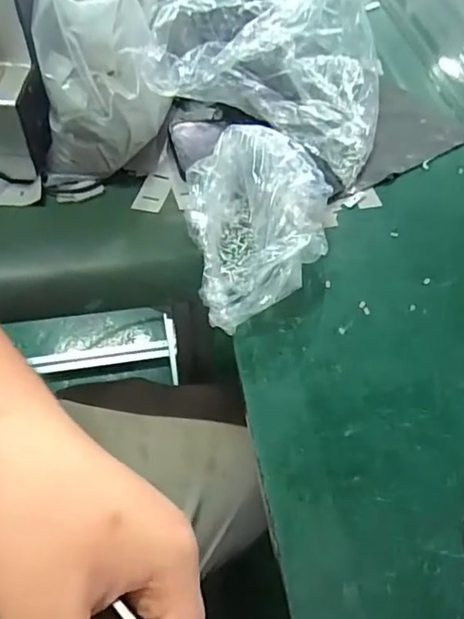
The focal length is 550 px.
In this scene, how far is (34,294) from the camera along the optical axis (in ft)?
1.478

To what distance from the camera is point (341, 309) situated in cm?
43.8

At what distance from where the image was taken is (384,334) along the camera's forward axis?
0.422 metres

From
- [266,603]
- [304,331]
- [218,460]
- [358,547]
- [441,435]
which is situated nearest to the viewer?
[358,547]

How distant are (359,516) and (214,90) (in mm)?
365

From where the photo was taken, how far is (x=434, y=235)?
0.494 m

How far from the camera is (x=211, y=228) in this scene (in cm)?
45.5

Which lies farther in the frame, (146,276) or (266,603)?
(266,603)

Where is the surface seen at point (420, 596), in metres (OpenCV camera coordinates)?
(0.109, 0.166, 0.309)

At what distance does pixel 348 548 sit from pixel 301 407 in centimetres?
9.6

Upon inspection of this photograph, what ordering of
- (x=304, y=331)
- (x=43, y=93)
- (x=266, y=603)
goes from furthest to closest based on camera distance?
(x=266, y=603) → (x=43, y=93) → (x=304, y=331)

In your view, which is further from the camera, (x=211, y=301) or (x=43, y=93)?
(x=43, y=93)

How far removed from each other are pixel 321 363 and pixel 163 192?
213 millimetres

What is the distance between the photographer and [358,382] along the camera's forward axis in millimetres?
393

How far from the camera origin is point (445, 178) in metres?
0.541

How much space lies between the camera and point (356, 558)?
320 millimetres

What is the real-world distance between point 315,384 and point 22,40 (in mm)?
357

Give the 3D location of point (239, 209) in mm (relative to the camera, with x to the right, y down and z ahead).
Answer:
(7, -86, 487)

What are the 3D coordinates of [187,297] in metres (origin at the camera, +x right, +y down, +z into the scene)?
(-0.035, -0.008, 0.441)

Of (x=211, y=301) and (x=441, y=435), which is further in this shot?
(x=211, y=301)

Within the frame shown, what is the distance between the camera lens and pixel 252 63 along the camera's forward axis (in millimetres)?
516

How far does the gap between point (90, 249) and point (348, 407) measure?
0.246 metres

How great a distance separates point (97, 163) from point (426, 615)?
1.382 feet
